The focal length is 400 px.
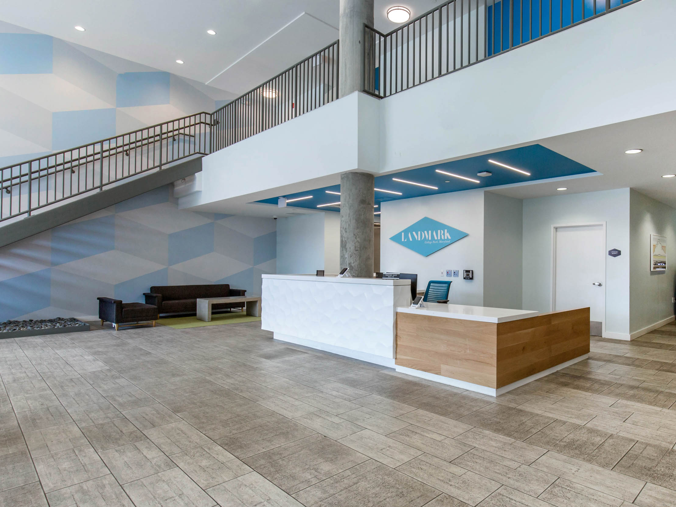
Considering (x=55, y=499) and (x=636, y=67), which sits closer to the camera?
(x=55, y=499)

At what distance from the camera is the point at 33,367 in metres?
5.16

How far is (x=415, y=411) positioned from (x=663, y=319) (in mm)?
9121

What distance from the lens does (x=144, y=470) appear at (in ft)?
8.51

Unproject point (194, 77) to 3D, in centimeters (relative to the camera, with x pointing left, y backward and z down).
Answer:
(416, -1161, -511)

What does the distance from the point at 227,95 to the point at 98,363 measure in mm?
9578

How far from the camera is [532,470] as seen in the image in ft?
8.83

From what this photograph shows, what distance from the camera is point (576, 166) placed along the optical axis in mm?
6356

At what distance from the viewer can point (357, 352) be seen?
5.74 metres

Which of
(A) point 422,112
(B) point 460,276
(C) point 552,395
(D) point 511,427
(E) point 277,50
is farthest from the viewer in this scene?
(E) point 277,50

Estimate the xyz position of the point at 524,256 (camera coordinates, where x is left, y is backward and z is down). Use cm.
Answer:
(-419, -916, 7)

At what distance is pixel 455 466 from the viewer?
272 centimetres

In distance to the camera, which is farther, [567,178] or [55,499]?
[567,178]

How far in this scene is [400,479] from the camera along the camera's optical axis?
2546 millimetres

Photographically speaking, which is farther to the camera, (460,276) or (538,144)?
(460,276)

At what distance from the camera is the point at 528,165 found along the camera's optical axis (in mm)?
6324

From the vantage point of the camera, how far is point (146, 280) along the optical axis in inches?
425

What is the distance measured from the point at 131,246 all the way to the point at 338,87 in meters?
7.04

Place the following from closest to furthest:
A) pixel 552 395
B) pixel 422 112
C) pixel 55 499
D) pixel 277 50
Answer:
1. pixel 55 499
2. pixel 552 395
3. pixel 422 112
4. pixel 277 50

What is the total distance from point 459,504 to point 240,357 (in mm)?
4123

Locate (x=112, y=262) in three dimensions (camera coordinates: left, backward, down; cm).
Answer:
(574, -1012, 24)

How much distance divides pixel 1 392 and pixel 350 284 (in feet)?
13.7

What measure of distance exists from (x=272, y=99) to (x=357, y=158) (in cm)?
345
